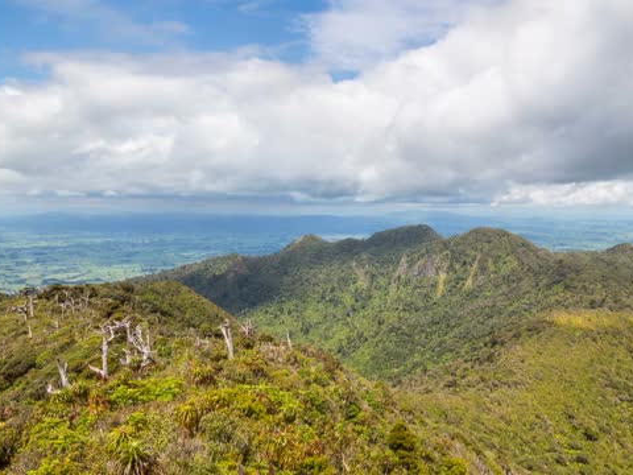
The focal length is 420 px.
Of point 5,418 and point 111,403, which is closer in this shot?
point 111,403

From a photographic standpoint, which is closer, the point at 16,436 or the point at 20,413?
the point at 16,436

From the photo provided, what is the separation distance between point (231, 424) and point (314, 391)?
17695mm

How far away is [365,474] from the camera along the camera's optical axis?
26983 millimetres

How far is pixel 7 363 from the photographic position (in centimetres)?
5199

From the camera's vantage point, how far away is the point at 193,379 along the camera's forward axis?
33293mm

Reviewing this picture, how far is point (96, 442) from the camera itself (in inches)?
827

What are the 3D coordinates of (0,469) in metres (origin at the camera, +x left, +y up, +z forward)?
(16.48, -12.11, 22.08)

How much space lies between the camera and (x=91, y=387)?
32.4 m

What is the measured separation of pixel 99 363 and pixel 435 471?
1386 inches

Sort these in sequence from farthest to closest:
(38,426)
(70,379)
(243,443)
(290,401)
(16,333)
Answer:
1. (16,333)
2. (70,379)
3. (290,401)
4. (38,426)
5. (243,443)

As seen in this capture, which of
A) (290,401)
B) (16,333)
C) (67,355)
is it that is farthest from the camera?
(16,333)

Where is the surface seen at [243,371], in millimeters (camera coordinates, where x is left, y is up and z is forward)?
(6449, -11857, 37033)

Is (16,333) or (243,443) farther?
(16,333)

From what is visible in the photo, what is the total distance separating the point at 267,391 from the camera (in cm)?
3203

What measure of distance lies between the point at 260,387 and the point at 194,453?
13.9 m

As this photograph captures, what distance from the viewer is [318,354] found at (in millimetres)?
65907

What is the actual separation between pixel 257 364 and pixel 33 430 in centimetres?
1910

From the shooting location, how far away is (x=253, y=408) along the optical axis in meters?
26.6

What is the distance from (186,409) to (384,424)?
25865mm

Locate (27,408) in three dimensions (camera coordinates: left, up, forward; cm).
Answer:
(2322, -1376, 3393)

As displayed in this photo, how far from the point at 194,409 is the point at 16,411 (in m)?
21.8

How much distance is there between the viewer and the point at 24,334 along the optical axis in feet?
219
